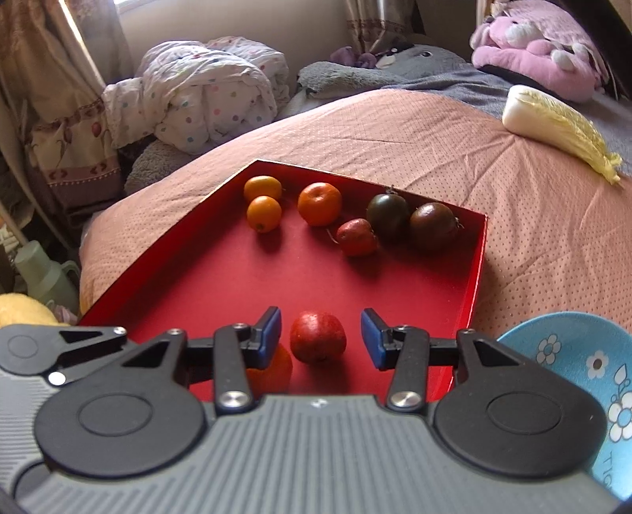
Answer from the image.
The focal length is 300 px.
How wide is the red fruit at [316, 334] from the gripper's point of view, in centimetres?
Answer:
Roughly 3.3 cm.
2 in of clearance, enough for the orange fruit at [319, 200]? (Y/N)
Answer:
Y.
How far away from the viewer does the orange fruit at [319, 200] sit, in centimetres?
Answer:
Roughly 25.0 cm.
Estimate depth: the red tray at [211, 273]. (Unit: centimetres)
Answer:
Roughly 24.2 cm.
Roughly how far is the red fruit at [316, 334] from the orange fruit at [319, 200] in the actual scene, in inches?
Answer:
Roughly 4.9 in.
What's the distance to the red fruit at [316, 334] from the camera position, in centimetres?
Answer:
Roughly 16.3 cm.
